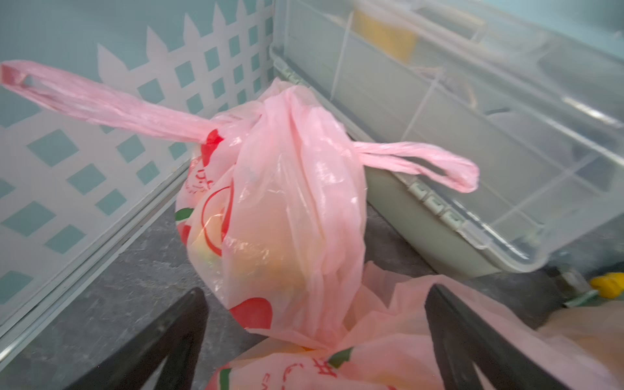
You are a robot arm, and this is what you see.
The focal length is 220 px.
Check whether pixel <189, 342> lies at a greater depth than pixel <493, 123>. Return a boolean. -> False
Depth estimate for pixel <307, 226>, please. -> Approximately 14.2 centimetres
How far is pixel <213, 107> from where the picture was taken? -> Approximately 40.9 centimetres
I'd like the distance from the camera to pixel <350, 53>. -> Approximately 23.6 centimetres
What's the camera's distance to pixel <264, 181>? -> Approximately 14.5 centimetres
Would you say pixel <77, 51> lies more than 10 centimetres from where the camera is? Return a boolean. -> True
Can you estimate how far pixel <307, 226> is from pixel <493, 123>? -> Approximately 15.7 centimetres
